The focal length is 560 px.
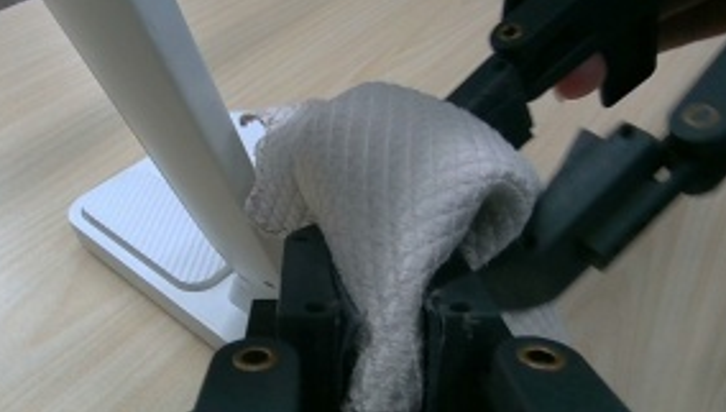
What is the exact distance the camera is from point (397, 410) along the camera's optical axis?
3.13 inches

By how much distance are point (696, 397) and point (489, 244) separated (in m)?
0.159

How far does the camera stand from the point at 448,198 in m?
0.086

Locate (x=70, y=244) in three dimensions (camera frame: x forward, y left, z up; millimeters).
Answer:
(261, 144, -19)

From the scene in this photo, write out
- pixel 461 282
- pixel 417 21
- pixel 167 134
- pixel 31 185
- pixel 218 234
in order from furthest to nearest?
pixel 417 21 → pixel 31 185 → pixel 218 234 → pixel 167 134 → pixel 461 282

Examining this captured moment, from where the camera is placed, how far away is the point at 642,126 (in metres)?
0.332

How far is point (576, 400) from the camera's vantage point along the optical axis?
6.2cm

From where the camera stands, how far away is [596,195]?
110 millimetres

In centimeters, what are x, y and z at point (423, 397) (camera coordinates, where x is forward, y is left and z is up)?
(8.3, -0.9, -2.9)

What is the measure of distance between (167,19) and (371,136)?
4.8cm

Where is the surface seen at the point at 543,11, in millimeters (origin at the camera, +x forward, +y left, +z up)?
(140, -43, 47)

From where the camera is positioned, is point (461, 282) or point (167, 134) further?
point (167, 134)

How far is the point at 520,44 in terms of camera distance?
137mm

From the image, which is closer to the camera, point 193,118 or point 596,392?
point 596,392

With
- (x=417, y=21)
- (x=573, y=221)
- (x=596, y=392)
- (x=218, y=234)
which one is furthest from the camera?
(x=417, y=21)

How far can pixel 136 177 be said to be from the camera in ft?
0.851

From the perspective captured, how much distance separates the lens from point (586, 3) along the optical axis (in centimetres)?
13.9

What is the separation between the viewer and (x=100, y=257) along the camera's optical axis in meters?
0.243

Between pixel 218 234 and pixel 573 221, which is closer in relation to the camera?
pixel 573 221

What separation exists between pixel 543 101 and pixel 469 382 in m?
0.305

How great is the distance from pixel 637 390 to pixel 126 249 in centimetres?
21.0

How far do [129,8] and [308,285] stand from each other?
6.1cm

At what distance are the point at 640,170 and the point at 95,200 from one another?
0.741ft
